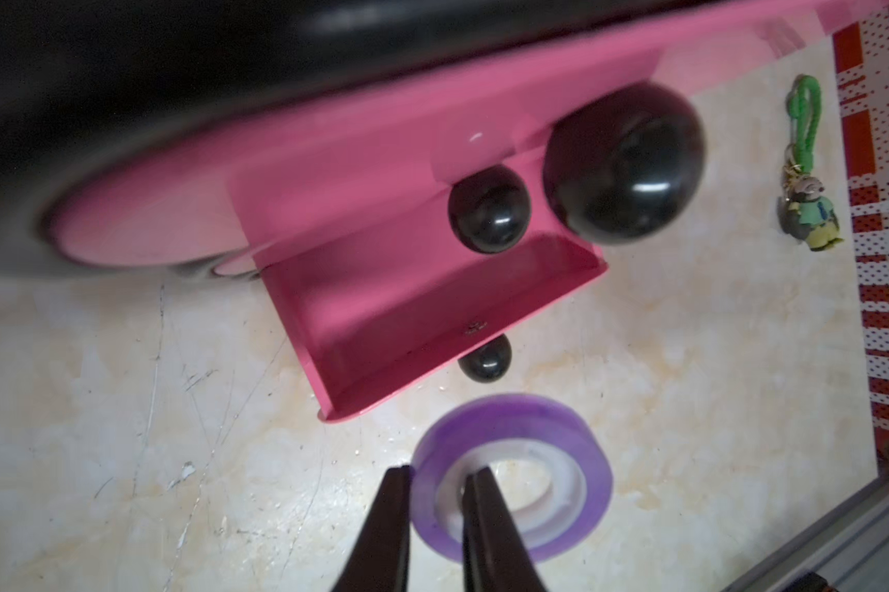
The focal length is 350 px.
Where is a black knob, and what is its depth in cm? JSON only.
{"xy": [624, 160], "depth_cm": 6.2}
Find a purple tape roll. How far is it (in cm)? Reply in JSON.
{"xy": [500, 427], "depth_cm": 8.3}
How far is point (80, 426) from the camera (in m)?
0.164
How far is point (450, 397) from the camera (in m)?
0.222
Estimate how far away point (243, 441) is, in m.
0.185
